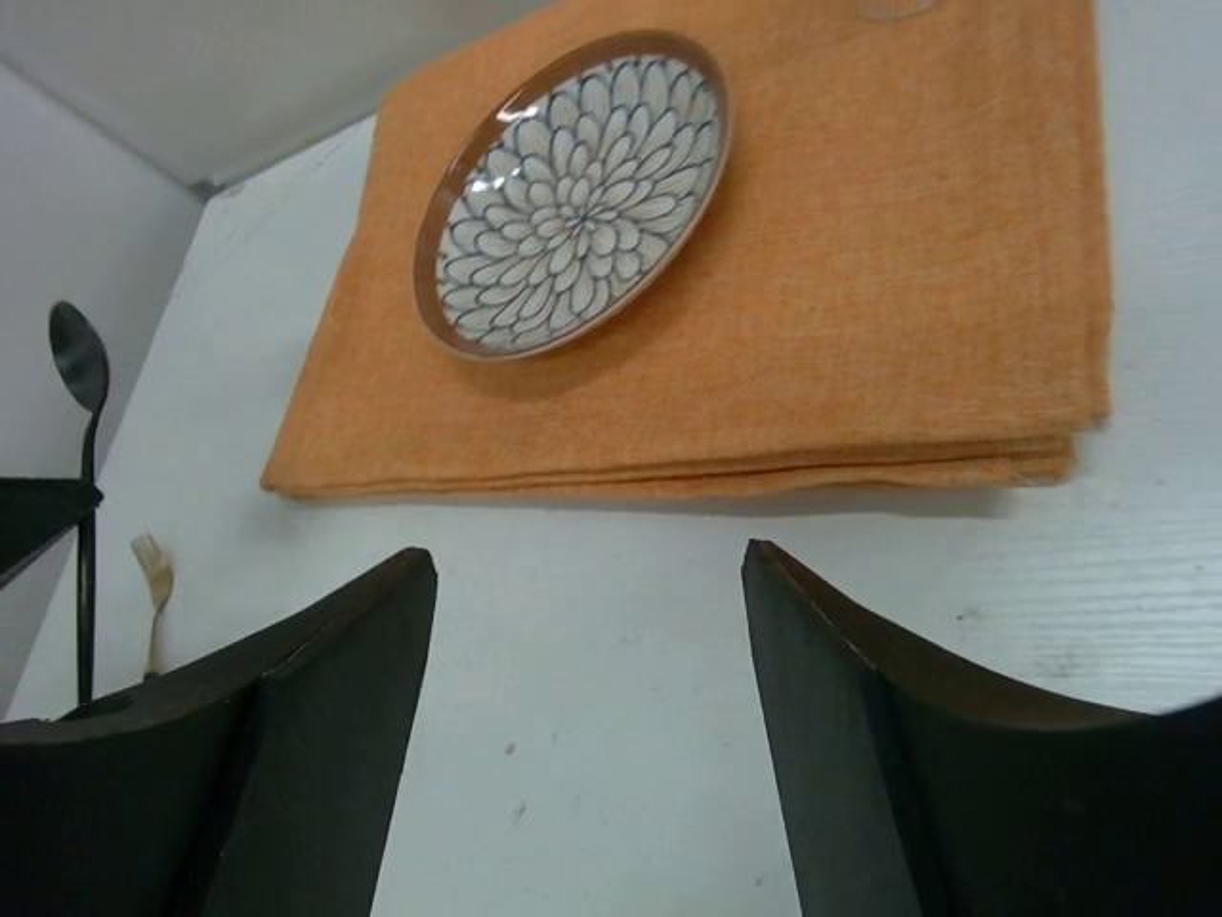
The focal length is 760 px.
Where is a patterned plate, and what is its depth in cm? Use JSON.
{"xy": [583, 182], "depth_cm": 43.2}
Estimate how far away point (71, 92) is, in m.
0.72
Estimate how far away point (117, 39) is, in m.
0.65
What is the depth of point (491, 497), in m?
0.40
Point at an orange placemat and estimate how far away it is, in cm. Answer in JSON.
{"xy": [881, 310], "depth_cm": 30.2}
